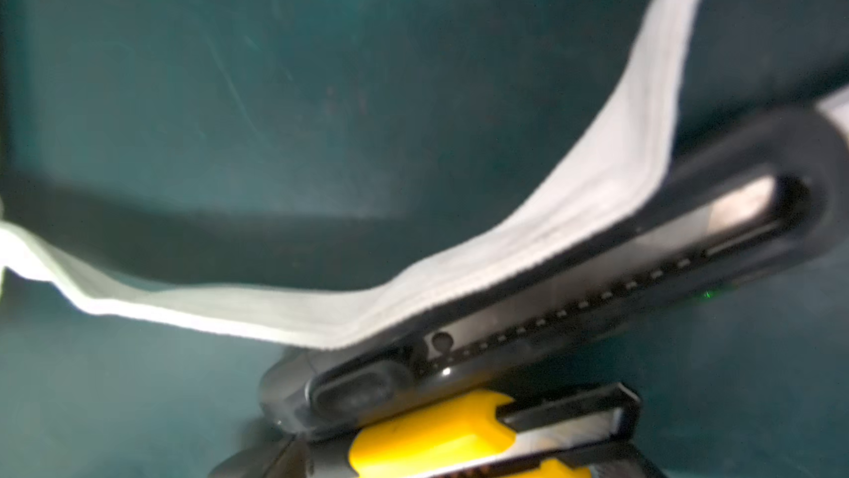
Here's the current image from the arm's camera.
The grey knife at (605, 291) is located 60mm from the end effector's fingertips.
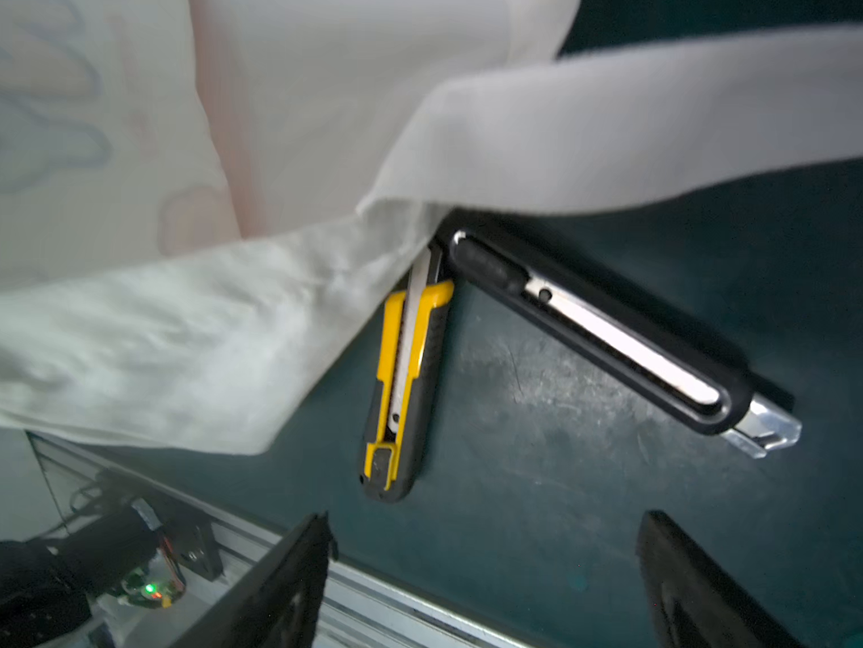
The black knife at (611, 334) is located 89mm from the end effector's fingertips.
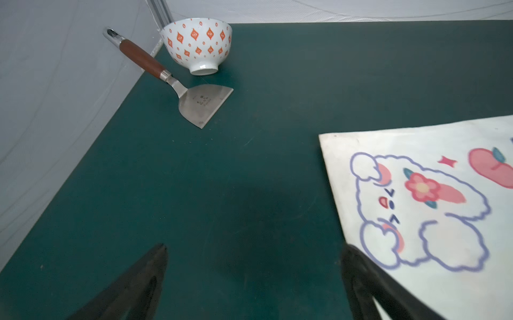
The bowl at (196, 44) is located 282mm from the end effector's fingertips.
